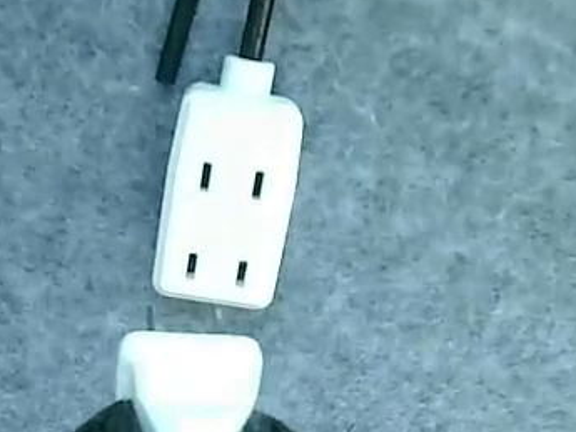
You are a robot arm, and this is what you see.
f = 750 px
Let's figure out how wide the white connector at (234, 152) is. Measure in mm. Use a full sentence. -> The width of the white connector at (234, 152) is 29 mm.
Please tell me how long the white connector at (234, 152) is. Measure in mm. Use a full sentence. -> In the real world, the longest dimension of the white connector at (234, 152) is about 56 mm.
Estimate how far from the lens the white connector at (234, 152) is. Measure in mm. Use a full sentence. -> From the viewpoint of this photo, the white connector at (234, 152) is 167 mm away.
